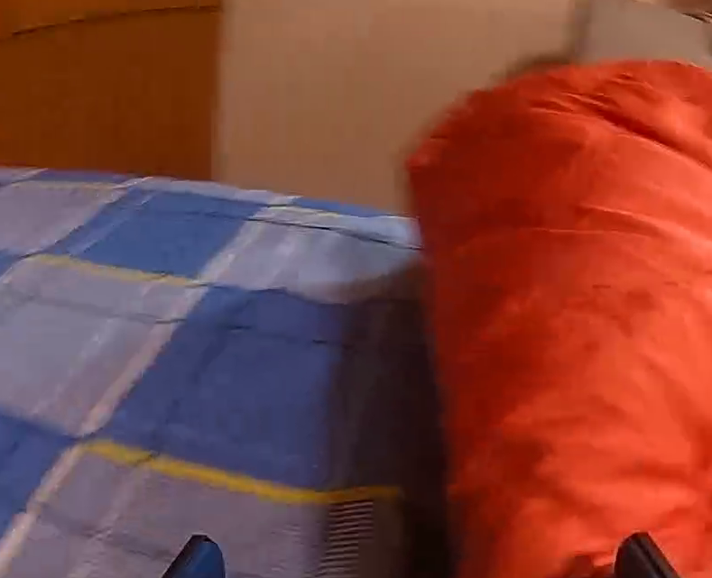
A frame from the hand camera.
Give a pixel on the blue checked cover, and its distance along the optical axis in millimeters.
x=54, y=370, 304 mm
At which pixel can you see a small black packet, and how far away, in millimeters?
No small black packet visible.
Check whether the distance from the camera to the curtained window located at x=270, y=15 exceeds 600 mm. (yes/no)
No curtained window in this image.
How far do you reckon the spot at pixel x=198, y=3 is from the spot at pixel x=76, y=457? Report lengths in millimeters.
1391 mm.
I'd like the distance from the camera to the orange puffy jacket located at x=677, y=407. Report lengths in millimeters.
135 mm.
